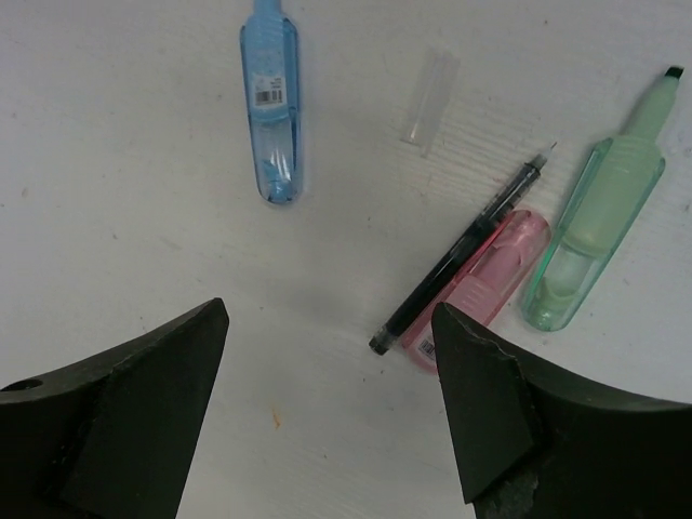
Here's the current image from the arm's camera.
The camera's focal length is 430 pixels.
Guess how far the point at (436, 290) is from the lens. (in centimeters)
around 19.7 cm

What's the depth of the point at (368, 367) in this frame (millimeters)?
around 215 mm

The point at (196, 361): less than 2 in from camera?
nope

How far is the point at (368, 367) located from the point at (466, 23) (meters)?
around 0.166 m

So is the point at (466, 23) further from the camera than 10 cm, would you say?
yep

